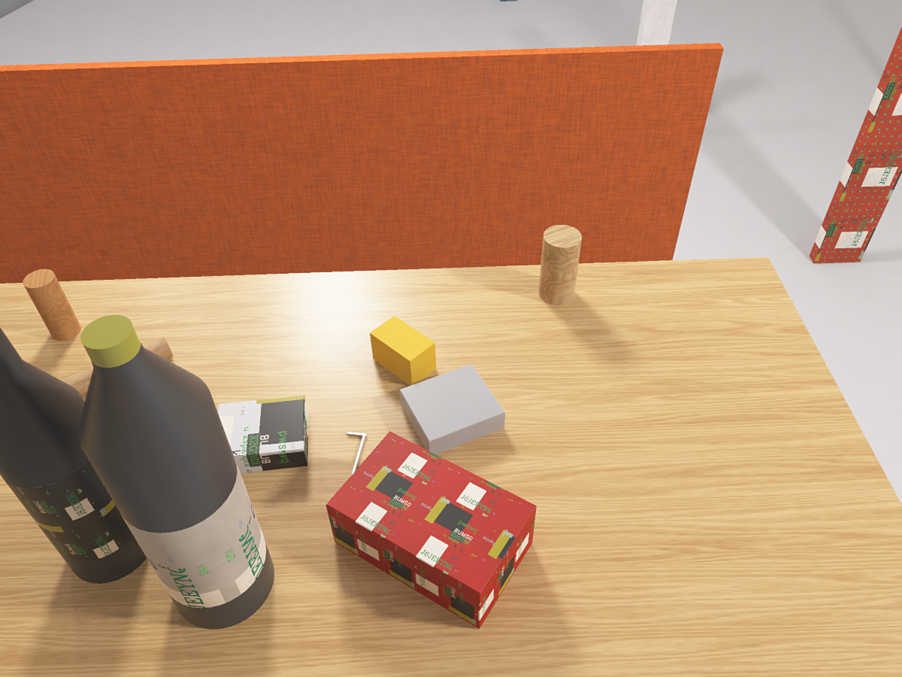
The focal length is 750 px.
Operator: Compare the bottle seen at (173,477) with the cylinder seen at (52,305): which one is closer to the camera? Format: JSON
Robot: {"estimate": "bottle"}
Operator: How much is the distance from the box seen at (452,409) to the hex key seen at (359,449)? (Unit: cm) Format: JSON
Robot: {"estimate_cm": 10.3}
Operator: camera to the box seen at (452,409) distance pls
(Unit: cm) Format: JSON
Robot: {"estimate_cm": 77.3}
